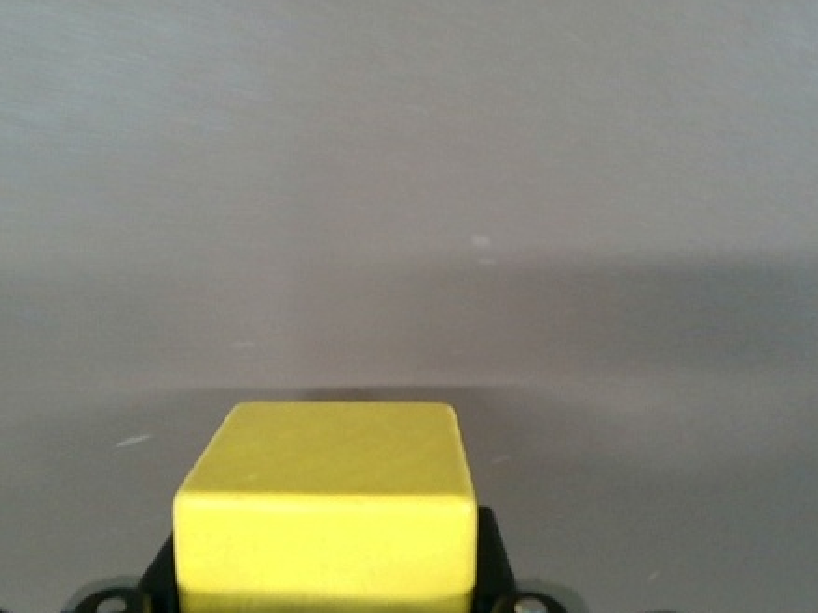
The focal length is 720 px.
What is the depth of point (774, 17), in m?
0.181
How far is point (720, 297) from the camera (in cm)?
19.1
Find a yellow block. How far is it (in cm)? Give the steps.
Location: (323, 515)
Edges: (177, 565), (474, 565)
Size in pixels = 474 - 177 = 297 px
Real size ≈ 4.9 cm
Depth = focal length · real size / size in pixels = 720 · 4.9 / 297 = 11.9 cm
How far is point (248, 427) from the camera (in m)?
0.149
